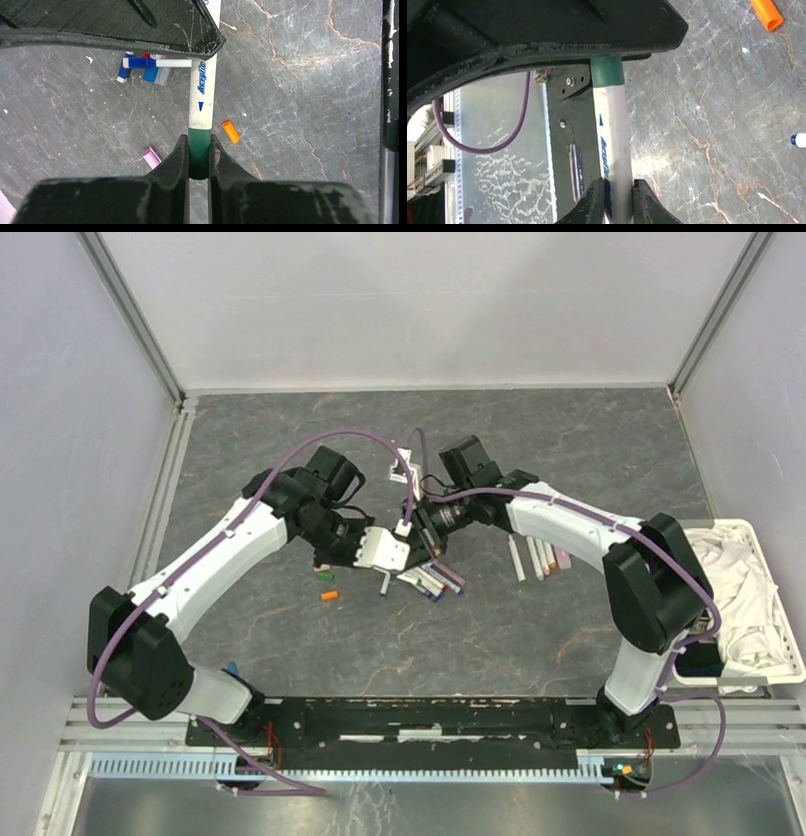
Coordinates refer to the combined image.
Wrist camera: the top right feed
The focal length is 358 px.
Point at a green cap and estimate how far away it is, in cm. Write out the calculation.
Location: (608, 72)
Opposite edges: (605, 56), (609, 86)
Apparent size = sqrt((609 - 605)^2 + (86 - 56)^2) = 30 px
Actual size: about 1.1 cm
Distance from the camera = focal length * actual size / apparent size = 358 * 1.1 / 30 = 13.1 cm
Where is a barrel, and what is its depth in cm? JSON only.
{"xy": [613, 136], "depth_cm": 13.6}
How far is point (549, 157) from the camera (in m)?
0.471
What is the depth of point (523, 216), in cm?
51.7
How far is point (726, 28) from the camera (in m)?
0.285
